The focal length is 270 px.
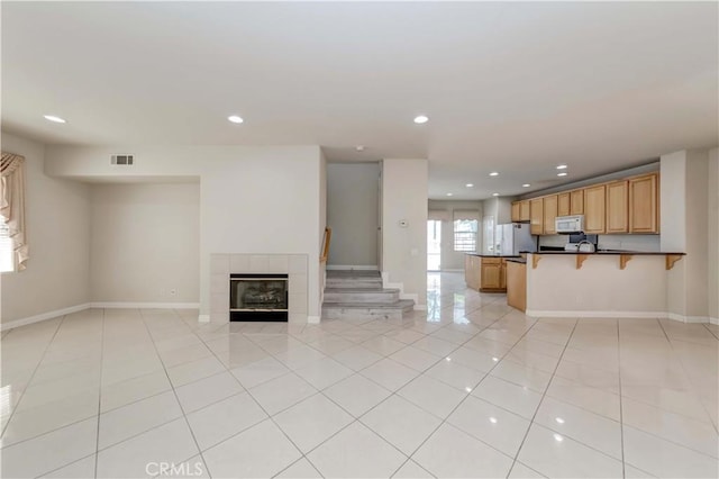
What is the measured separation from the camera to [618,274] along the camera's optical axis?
15.0ft

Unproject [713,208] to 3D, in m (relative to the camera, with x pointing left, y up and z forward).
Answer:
(-5.36, 0.47, 4.11)

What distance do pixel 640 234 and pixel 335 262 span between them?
608cm

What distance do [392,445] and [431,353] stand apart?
4.97ft

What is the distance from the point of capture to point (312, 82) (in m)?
2.45

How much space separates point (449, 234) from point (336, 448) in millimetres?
9392

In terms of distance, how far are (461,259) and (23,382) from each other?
10396mm

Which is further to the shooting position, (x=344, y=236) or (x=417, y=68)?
(x=344, y=236)

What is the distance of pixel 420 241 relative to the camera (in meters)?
4.95

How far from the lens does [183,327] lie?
12.9 ft

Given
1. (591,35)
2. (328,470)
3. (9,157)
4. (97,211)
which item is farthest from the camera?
(97,211)

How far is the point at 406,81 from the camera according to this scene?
7.91 feet

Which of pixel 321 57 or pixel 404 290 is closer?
pixel 321 57

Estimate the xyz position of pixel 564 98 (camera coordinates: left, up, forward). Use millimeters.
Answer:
(-2006, 1379, 2662)

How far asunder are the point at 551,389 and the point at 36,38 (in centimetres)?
477

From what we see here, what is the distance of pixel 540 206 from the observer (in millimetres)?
7207

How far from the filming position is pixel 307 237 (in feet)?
13.8

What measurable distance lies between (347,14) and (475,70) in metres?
1.17

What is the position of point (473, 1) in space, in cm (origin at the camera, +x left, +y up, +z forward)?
(-67, 140, 160)

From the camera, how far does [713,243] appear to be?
4141 mm

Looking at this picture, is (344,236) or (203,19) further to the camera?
(344,236)

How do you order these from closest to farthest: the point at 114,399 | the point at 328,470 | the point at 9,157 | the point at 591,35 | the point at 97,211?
1. the point at 328,470
2. the point at 591,35
3. the point at 114,399
4. the point at 9,157
5. the point at 97,211

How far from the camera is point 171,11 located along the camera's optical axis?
1690 mm
